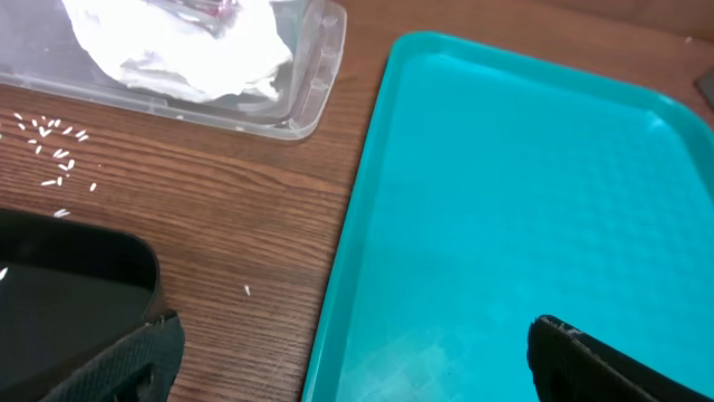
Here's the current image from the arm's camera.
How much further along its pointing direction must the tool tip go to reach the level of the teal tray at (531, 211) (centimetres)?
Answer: about 16.1cm
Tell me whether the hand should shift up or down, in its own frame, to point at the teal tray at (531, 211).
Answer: down
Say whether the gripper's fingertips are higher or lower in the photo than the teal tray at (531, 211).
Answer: lower
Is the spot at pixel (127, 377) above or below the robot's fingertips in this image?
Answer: below
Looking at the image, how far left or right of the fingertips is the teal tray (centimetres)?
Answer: right: 12.5cm
